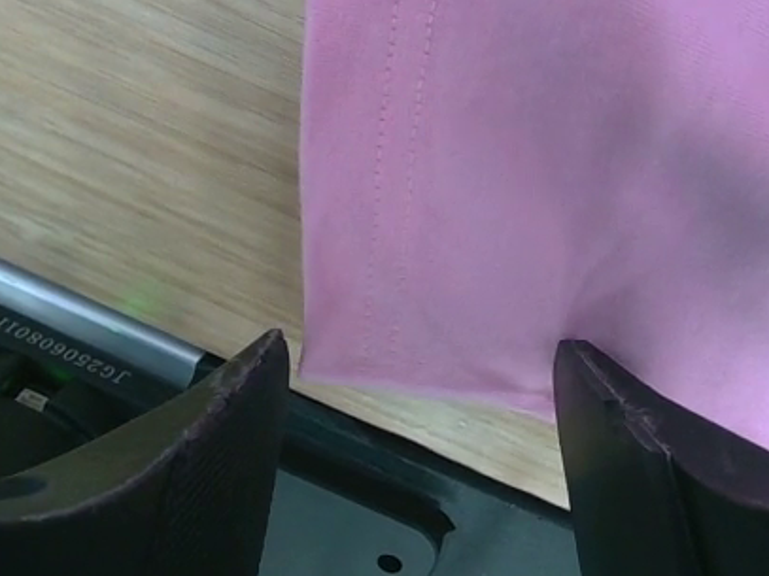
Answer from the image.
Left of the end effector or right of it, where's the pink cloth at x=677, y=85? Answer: right
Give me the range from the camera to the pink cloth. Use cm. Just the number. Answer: 12.5
